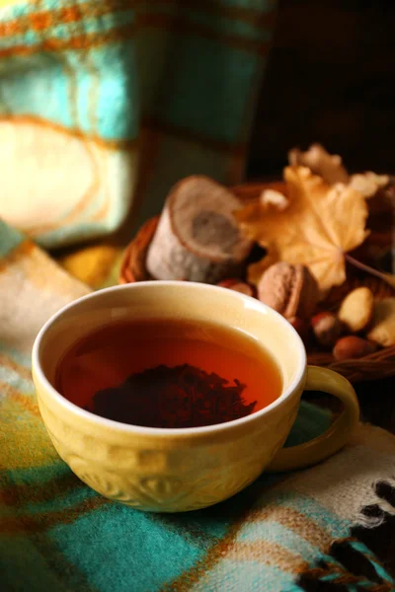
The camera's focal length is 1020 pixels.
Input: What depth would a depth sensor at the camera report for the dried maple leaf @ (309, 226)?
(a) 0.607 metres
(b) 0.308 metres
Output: a
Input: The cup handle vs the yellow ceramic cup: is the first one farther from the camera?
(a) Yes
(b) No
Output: a
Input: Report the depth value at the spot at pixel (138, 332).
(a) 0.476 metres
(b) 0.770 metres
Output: a
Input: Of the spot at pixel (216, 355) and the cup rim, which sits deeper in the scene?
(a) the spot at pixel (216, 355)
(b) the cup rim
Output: a
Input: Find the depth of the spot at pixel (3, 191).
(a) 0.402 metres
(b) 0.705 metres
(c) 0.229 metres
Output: b
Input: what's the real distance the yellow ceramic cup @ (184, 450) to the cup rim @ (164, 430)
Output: 0.011 metres
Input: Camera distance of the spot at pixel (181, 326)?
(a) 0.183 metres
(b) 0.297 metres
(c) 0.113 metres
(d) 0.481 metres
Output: d
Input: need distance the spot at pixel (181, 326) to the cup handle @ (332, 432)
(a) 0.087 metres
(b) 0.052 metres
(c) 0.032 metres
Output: a
